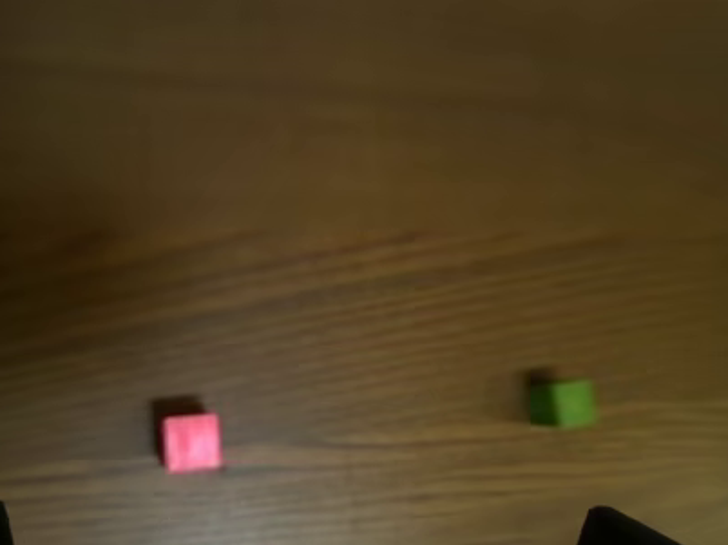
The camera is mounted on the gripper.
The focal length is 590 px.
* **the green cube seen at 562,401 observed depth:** 35.8 centimeters
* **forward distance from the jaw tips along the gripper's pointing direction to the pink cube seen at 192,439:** 15.9 centimeters
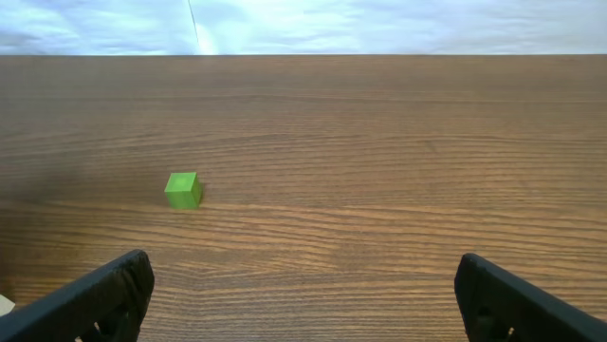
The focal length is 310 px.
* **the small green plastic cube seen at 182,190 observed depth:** 30.8 centimeters
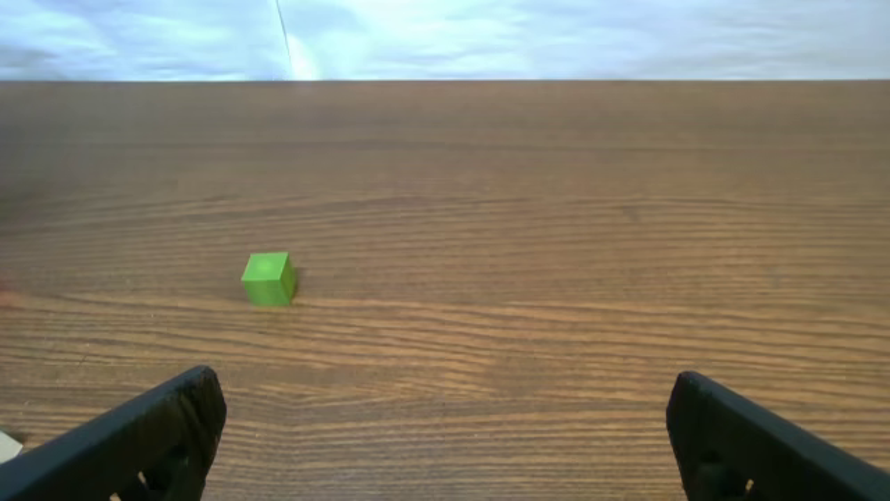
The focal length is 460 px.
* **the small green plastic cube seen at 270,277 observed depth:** 30.9 centimeters
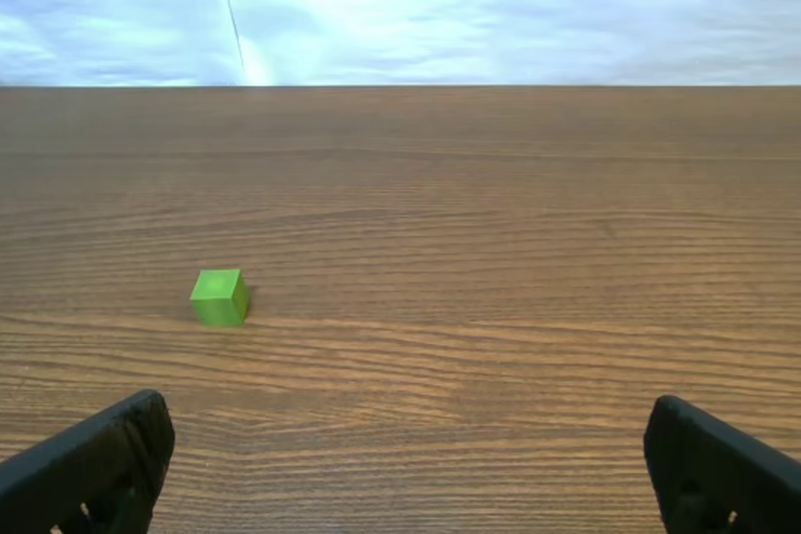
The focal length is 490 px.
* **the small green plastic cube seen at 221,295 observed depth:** 30.9 centimeters
